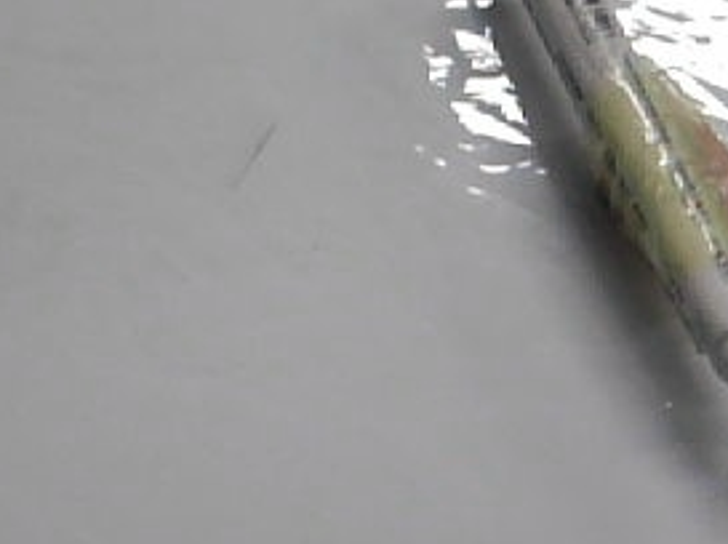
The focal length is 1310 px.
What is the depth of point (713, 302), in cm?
24.9
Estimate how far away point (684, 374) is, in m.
0.268
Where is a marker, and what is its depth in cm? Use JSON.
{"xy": [673, 182], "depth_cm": 25.6}
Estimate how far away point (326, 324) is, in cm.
26.9
